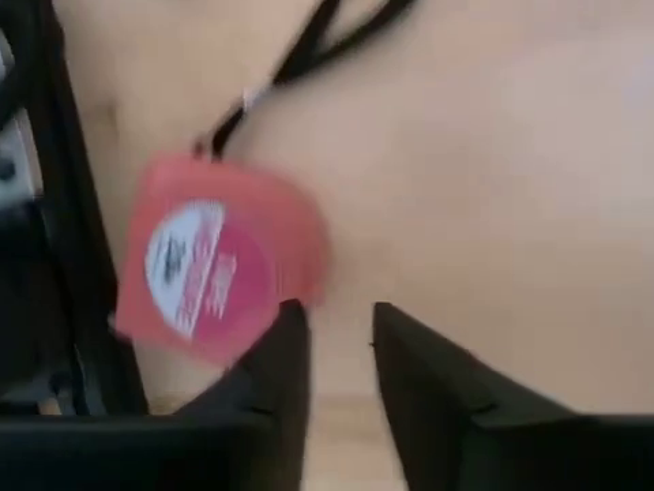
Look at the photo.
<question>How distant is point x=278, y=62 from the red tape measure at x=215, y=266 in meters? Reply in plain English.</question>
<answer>That's roughly 0.063 m.</answer>
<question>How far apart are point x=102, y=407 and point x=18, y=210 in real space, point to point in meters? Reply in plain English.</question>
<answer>Close to 0.072 m.</answer>
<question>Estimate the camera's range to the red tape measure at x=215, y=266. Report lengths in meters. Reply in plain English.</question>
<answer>The camera is 0.117 m from the red tape measure at x=215, y=266.</answer>
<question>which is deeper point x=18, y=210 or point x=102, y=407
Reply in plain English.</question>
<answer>Point x=102, y=407 sits farther back.</answer>
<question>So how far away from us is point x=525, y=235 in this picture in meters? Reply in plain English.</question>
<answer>Roughly 0.123 m.</answer>
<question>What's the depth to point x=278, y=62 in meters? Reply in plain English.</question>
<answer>Depth: 0.130 m.</answer>
